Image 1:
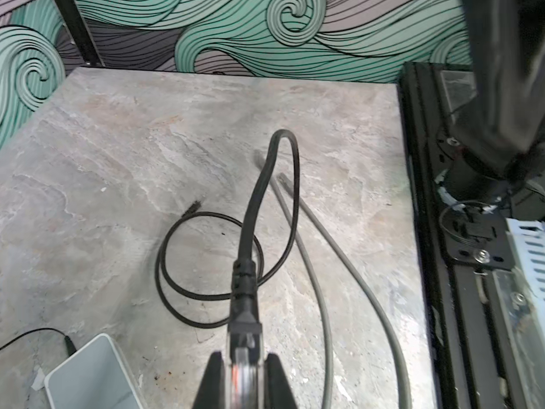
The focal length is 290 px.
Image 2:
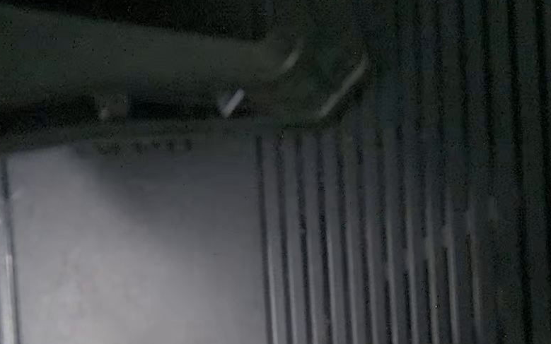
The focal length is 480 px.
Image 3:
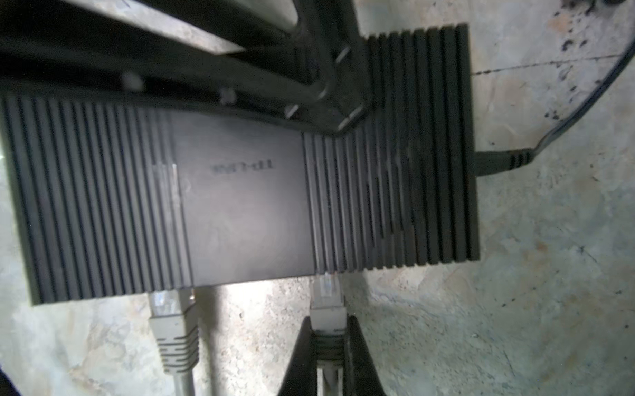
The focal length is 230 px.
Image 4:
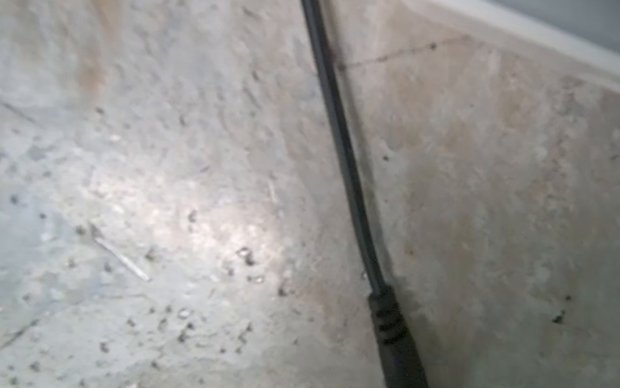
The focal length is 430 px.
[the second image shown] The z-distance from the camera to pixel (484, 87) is eight centimetres.
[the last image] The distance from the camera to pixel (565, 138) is seven centimetres.
